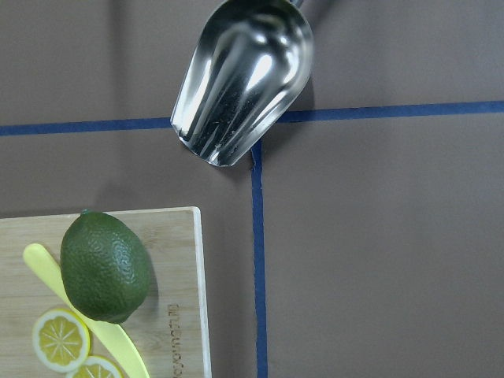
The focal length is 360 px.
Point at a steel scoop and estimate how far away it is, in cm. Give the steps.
Pixel: (249, 68)
Endpoints: (191, 60), (294, 99)
Size in pixels = sqrt((294 - 191)^2 + (99 - 60)^2) = 110 px
Actual size ≈ 9.5 cm
Depth = focal length * actual size / size in pixels = 360 * 9.5 / 110 = 31.1 cm
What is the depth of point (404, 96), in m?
0.33
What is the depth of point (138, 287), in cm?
29.2
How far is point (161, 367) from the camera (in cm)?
33.2
